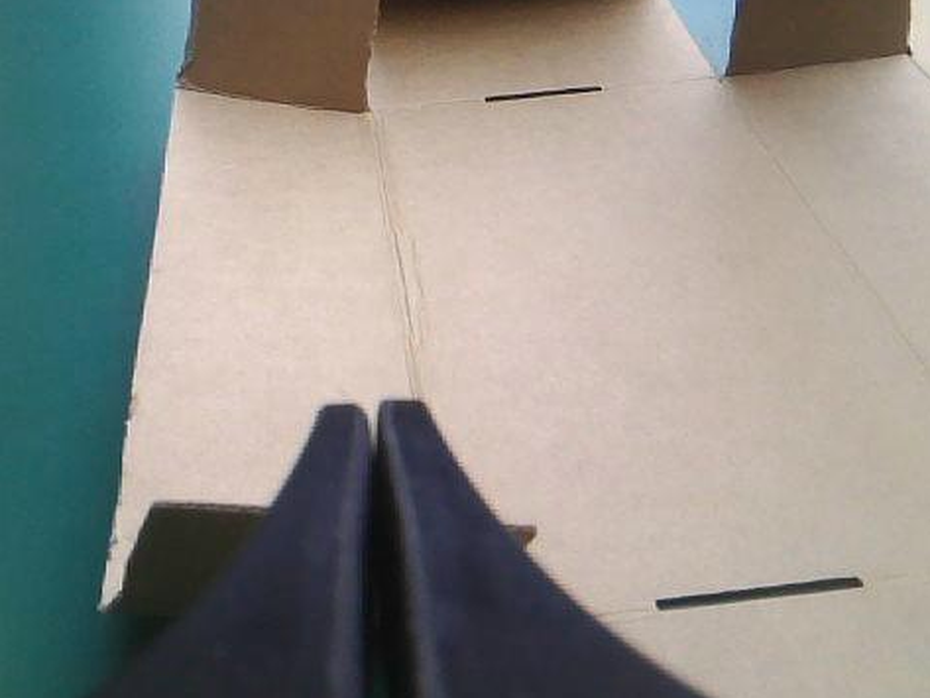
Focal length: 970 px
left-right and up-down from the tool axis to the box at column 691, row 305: 12.5 centimetres right; 9.1 centimetres down
